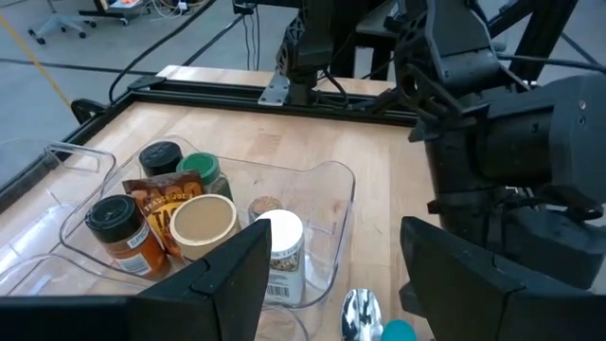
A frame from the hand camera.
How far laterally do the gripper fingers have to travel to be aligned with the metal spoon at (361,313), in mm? 44 mm right.
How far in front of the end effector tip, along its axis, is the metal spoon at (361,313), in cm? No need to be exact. 14 cm.
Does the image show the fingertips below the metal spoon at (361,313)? No.
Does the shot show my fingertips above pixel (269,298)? Yes.
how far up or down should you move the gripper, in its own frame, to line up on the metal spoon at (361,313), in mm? 177 mm down.
